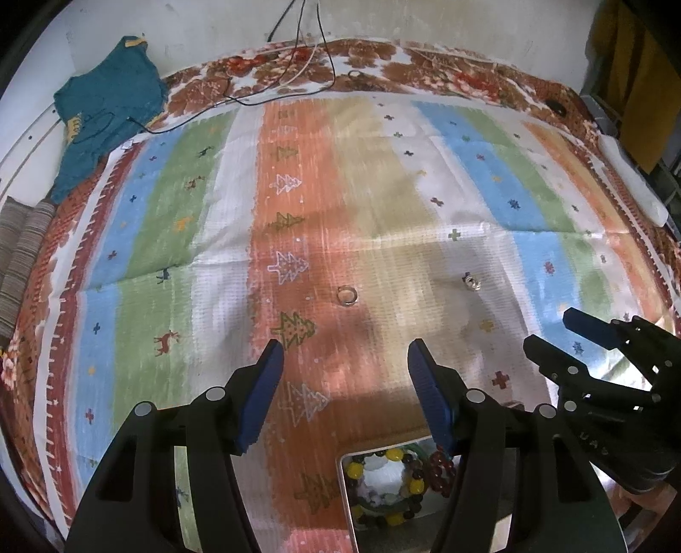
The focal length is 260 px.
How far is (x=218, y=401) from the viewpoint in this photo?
71 millimetres

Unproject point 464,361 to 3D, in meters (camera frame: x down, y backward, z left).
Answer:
(0.078, -0.225, -0.114)

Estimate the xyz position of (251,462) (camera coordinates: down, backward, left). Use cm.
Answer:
(14.9, -16.6, 7.7)

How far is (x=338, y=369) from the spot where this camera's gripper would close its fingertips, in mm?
99

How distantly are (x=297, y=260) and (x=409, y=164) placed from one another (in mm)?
223

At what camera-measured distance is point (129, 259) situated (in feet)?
0.855

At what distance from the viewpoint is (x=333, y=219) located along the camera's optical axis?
0.970ft

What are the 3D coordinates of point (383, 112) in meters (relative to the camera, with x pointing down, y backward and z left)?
(-0.324, -0.426, -0.073)

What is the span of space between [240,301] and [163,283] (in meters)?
0.104

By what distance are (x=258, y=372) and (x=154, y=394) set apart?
19.8 centimetres

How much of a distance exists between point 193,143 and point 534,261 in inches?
23.09

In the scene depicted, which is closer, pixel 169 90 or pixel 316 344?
pixel 316 344

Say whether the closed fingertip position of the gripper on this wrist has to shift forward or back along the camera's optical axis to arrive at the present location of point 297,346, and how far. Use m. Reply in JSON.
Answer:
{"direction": "forward", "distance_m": 0.096}

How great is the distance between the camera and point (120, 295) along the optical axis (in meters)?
0.235

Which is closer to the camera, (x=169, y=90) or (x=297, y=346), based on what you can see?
(x=297, y=346)

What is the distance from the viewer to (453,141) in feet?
1.293

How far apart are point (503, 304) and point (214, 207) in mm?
369

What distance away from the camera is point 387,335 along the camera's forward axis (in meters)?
0.237

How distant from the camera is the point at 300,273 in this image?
10.32 inches

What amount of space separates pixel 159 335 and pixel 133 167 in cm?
39.2

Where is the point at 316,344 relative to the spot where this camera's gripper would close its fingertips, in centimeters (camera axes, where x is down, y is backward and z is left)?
(2.3, -9.8, 2.6)

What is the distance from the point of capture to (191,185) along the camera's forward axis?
1.057 feet

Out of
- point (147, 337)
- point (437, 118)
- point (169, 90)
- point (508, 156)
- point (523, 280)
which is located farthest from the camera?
point (169, 90)

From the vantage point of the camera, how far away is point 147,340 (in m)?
0.215

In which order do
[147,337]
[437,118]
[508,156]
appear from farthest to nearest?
[437,118], [508,156], [147,337]

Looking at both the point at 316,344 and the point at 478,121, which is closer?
the point at 316,344

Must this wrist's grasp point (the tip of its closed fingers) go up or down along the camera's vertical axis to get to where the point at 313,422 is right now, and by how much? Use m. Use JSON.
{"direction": "down", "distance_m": 0.084}
